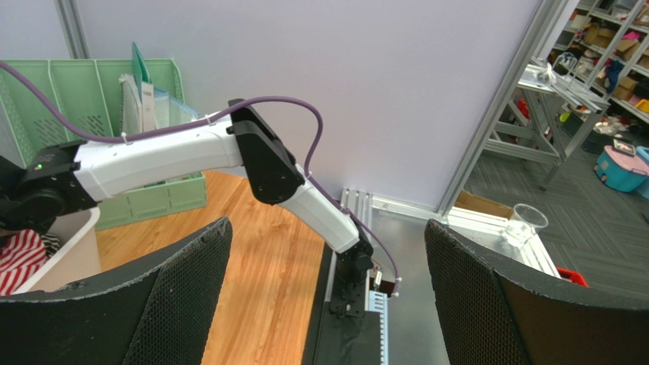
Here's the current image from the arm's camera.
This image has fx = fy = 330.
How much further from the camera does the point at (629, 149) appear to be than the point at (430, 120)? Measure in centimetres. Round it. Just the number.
241
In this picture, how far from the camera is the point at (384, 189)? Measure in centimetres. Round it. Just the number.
96
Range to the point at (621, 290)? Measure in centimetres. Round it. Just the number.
203
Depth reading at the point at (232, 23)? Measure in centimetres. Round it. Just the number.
74
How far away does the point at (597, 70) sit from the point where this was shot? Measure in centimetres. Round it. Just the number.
253
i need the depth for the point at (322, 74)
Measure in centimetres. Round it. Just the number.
78
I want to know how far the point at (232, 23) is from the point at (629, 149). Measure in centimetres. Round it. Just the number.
405
